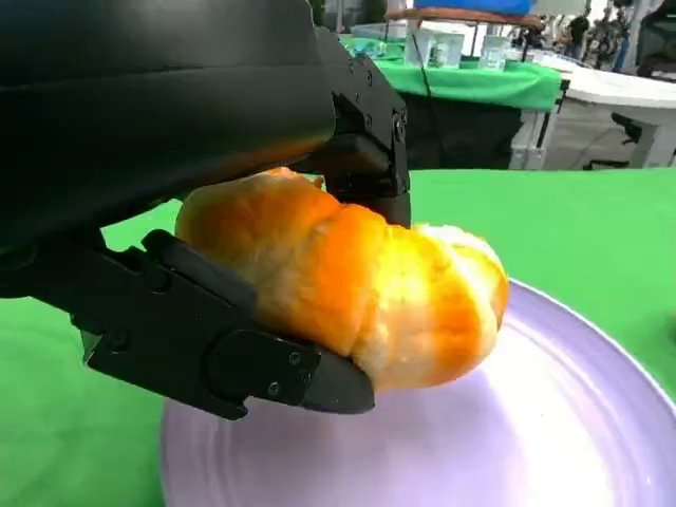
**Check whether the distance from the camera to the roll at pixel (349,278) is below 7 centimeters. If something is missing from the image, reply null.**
No.

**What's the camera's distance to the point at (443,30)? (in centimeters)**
About 84.3 centimeters from the camera.

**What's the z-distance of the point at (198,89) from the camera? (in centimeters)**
About 6.6 centimeters.

